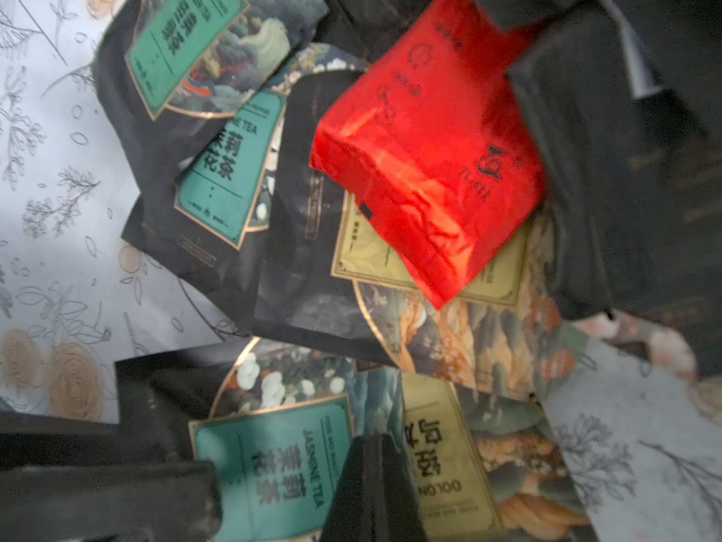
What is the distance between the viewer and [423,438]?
0.300 feet

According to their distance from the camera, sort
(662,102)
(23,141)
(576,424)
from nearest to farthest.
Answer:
1. (662,102)
2. (576,424)
3. (23,141)

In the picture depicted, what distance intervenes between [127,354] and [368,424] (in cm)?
11.1

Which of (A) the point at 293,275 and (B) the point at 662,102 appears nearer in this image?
(B) the point at 662,102

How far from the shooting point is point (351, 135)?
0.259 ft

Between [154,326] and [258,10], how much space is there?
11.6cm

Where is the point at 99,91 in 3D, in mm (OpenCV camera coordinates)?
(-109, -70, 136)

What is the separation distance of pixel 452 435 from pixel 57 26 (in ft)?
0.76

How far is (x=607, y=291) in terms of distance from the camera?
62mm

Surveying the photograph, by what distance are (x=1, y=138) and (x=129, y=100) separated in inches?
3.92

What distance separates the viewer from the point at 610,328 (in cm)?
6.2

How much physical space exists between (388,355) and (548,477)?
5.1 cm

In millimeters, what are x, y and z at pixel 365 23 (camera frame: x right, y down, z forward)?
(1, -68, 93)

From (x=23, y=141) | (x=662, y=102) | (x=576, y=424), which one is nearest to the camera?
(x=662, y=102)

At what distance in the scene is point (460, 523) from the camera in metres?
0.09

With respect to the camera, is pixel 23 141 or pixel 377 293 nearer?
pixel 377 293

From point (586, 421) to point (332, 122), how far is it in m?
0.10

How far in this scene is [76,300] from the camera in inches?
5.80

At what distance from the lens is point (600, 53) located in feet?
0.19

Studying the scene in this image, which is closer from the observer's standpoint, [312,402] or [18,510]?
[18,510]

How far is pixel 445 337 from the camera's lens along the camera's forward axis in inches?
3.24

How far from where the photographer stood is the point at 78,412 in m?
0.15

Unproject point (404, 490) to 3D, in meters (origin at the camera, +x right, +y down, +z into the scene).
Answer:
(0.010, 0.046, 0.070)
